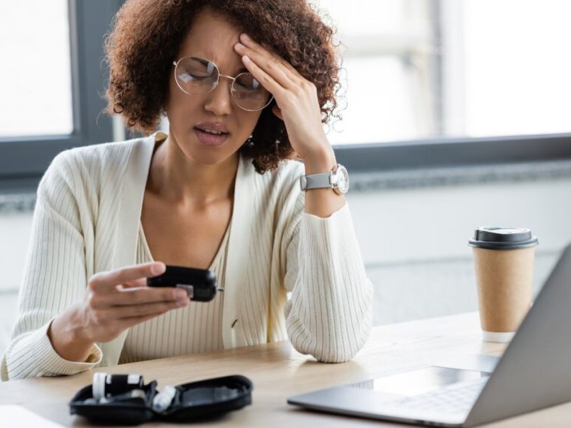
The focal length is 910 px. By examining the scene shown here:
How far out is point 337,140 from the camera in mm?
2823

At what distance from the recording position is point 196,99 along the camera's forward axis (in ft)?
4.96

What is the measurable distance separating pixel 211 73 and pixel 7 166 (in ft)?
3.56

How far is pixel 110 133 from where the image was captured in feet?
8.14

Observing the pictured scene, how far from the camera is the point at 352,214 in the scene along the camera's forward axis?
2.65 m

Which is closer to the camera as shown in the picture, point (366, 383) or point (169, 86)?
point (366, 383)

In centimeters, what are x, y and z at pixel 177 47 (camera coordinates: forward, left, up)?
(162, 19, 30)

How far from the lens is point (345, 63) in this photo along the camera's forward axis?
287 centimetres

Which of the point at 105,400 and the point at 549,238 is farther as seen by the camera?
the point at 549,238

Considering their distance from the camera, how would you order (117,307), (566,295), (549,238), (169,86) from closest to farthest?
(566,295) → (117,307) → (169,86) → (549,238)

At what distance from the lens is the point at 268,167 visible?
5.65ft

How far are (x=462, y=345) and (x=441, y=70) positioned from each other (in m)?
1.67

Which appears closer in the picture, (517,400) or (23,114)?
(517,400)

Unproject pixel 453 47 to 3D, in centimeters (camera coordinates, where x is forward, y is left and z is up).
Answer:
(295, -54, 54)

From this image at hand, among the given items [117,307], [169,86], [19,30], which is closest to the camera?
[117,307]

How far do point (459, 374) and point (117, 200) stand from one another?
69 cm

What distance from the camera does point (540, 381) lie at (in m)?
1.01

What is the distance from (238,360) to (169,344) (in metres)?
0.31

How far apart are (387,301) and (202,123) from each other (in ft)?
4.43

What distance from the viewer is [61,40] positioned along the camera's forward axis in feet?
8.11

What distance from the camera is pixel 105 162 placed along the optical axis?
5.40 feet

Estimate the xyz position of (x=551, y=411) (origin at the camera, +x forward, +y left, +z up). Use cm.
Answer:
(105, -31, -23)

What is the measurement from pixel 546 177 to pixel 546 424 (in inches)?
77.8
